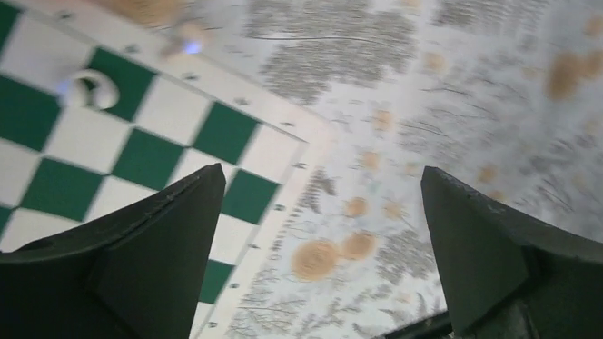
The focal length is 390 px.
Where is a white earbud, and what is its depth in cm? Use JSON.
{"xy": [77, 97], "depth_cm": 22.7}
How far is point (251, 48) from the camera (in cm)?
25.9
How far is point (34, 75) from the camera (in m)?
0.22
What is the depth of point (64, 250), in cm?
6.7
